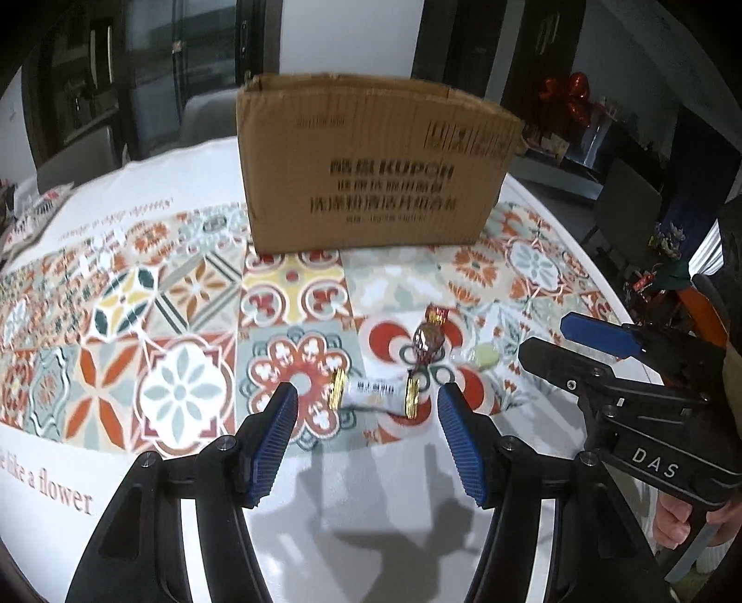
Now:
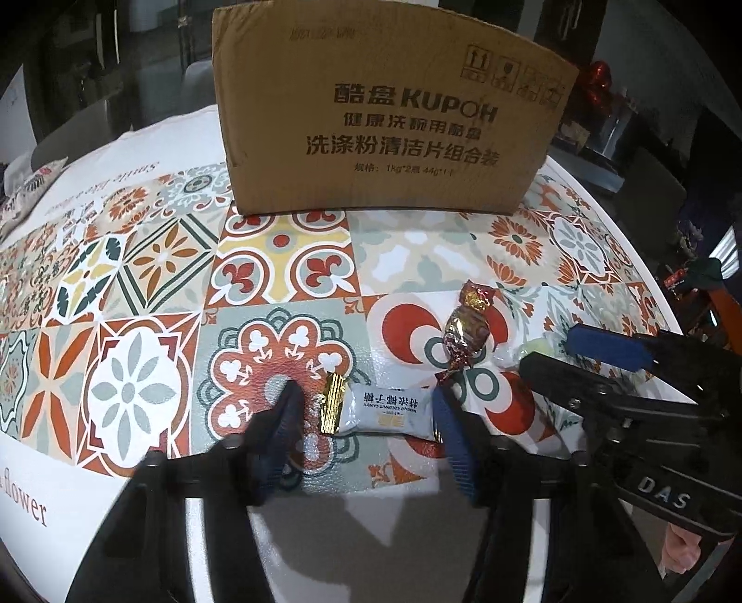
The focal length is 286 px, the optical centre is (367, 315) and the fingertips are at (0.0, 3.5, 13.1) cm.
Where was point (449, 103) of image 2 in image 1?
[415, 167]
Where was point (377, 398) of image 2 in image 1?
[366, 386]
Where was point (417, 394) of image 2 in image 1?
[394, 383]
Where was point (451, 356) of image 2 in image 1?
[417, 357]
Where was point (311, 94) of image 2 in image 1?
[313, 168]
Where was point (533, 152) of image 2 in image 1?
[487, 195]
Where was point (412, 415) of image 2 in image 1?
[389, 397]
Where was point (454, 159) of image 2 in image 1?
[421, 208]
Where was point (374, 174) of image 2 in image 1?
[361, 224]
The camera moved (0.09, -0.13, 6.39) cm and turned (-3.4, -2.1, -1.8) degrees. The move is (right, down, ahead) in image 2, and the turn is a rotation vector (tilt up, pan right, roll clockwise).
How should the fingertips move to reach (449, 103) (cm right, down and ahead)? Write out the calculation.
Same point in image 1: (415, 167)
Lens distortion: too large to triangulate
Depth ~ 13.0 cm
Right of the camera ~ 4.9 cm
Down from the camera ~ -12.6 cm
From the fingertips = (right, down, depth) - fingertips = (4.9, -12.6, 13.0) - (0.0, 3.5, 13.1) = (4.9, -16.1, -0.1) cm
Would the fingertips close on that exact spot? no
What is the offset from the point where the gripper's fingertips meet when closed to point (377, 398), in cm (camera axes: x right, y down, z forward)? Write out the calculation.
Same point in image 1: (366, 386)
Lens distortion: small
Without the rotation = (366, 386) rotated by (3.4, 2.1, 1.8) degrees = (374, 368)
Parallax in y = 368 - 398 = -30 px
Pixels from centre = 368 - 315 = 53 px
Depth = (focal length * move down - pixels from centre * move ahead) / parallax = (286 * (-0.13) - 53 * 6.39) / (-30) = (-37.18 - 338.67) / (-30) = -375.85 / (-30) = 12.5 cm
Right of the camera = (x - centre x) * depth / focal length = (377 - 367) * 12.5 / 286 = 0.4 cm
Down from the camera = (y - centre y) * depth / focal length = (398 - 315) * 12.5 / 286 = 3.6 cm
From the fingertips = (right, down, depth) - fingertips = (0.4, 3.6, 12.5) - (0.0, 3.5, 13.1) = (0.4, 0.1, -0.6) cm
Would the fingertips close on that exact spot? yes
